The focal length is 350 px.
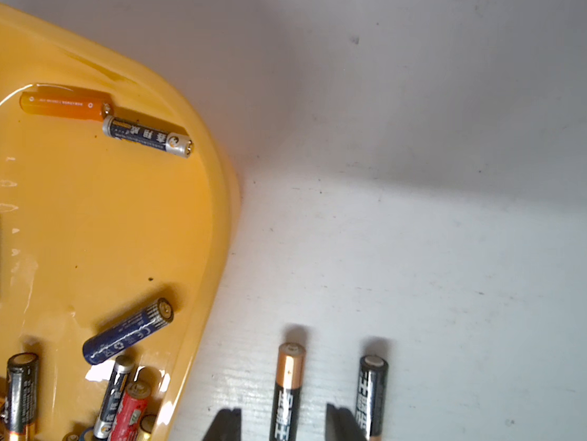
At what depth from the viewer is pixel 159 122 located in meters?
0.171

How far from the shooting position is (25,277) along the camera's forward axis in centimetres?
18.5

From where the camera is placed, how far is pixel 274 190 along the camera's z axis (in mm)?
174

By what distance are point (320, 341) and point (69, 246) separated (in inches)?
5.48

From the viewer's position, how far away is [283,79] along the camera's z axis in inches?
6.64

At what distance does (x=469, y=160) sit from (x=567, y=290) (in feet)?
0.238

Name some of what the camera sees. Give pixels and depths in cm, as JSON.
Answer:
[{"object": "gold-and-black battery", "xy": [286, 388], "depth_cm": 17.0}, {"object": "black battery", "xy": [372, 393], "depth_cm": 16.8}]

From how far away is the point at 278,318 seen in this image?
0.591ft

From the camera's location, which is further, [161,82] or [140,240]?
[140,240]

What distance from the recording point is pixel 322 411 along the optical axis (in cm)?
18.3

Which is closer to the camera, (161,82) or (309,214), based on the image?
(161,82)

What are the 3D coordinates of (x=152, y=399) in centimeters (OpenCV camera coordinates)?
(-7.7, 9.0, 18.6)

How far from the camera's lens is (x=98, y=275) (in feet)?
0.596

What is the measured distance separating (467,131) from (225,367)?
160 mm

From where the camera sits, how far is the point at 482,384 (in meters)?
0.177

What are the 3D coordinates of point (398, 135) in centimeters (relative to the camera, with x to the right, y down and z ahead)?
(4.8, -3.7, 16.8)
